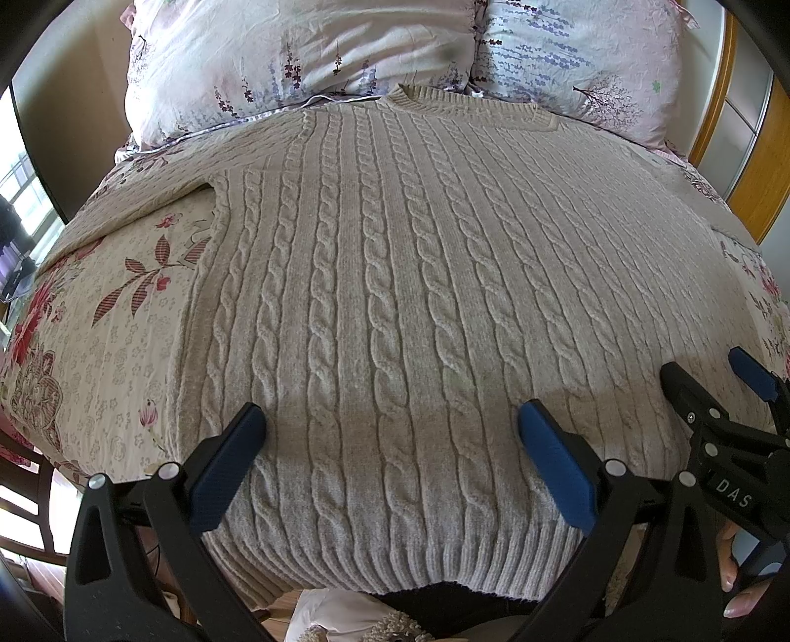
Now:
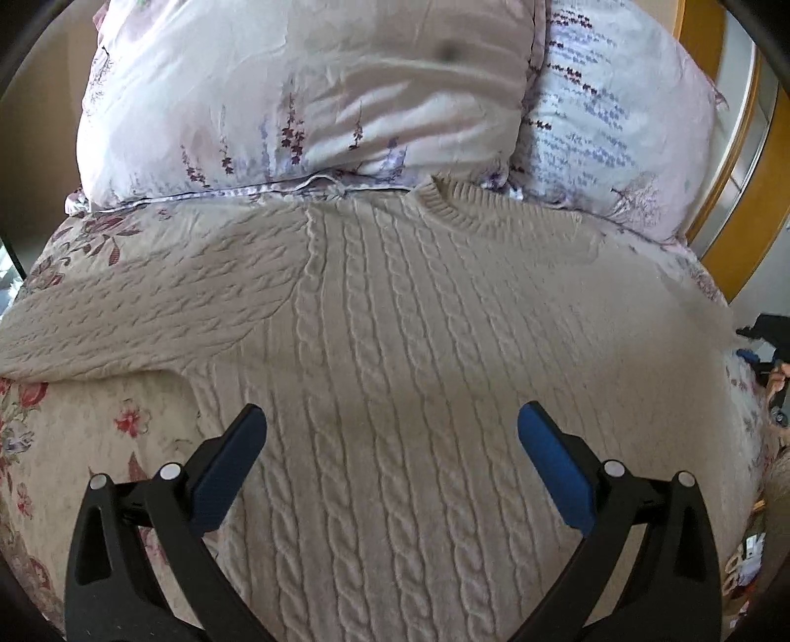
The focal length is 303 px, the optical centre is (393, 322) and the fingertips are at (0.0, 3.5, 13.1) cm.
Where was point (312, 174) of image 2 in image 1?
[311, 96]
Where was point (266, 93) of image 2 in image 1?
[270, 46]
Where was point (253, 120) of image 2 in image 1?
[263, 64]
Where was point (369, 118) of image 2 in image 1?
[344, 50]
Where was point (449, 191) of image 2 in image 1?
[415, 94]
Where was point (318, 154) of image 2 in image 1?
[312, 79]
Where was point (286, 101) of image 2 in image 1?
[284, 48]
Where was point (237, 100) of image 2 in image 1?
[251, 53]
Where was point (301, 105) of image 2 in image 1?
[296, 49]
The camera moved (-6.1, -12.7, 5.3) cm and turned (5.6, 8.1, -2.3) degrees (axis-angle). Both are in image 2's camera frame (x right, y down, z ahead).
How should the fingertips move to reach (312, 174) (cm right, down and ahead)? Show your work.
In image 1: (311, 96)
Lens distortion: too large to triangulate
Depth by eye: about 26.4 cm
Right of the camera: about -7.9 cm
Down from the camera: about -14.4 cm
From the fingertips = (right, down, depth) - fingertips = (-7.9, -14.4, 26.4) - (0.0, 3.5, 13.1) = (-7.9, -17.9, 13.3) cm
Between the fingers? no
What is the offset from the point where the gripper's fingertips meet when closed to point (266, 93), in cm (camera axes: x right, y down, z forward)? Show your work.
In image 1: (270, 46)
Lens distortion: too large to triangulate
Depth by eye: about 17.5 cm
Right of the camera: about -10.2 cm
Down from the camera: about -18.3 cm
From the fingertips = (right, down, depth) - fingertips = (-10.2, -18.3, 17.5) - (0.0, 3.5, 13.1) = (-10.2, -21.8, 4.4) cm
Between the fingers? no
